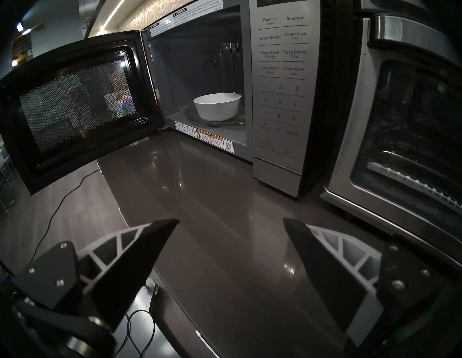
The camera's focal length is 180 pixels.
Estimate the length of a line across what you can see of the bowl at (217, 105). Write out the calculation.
Physical size ~ 10.2 cm
Edge pixels: (196, 109), (239, 105)
Size in the image = sqrt((239 - 196)**2 + (109 - 105)**2) = 43 px
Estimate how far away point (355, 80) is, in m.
0.14
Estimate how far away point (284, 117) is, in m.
0.21
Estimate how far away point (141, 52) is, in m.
0.43
